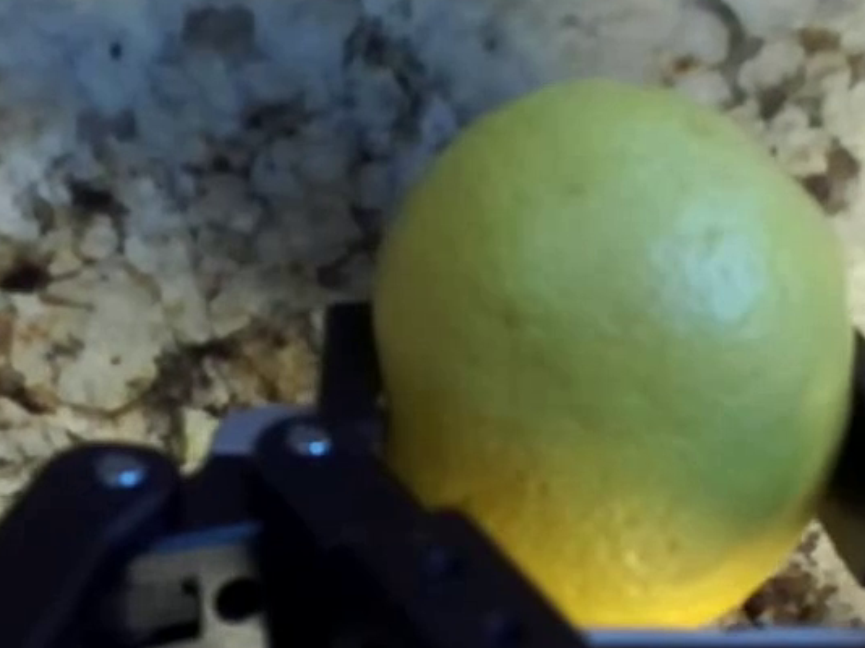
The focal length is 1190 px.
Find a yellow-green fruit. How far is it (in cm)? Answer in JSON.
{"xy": [611, 337], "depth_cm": 12.2}
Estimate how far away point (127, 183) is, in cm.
17.5
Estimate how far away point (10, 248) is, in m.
0.180
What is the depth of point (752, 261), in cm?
12.4
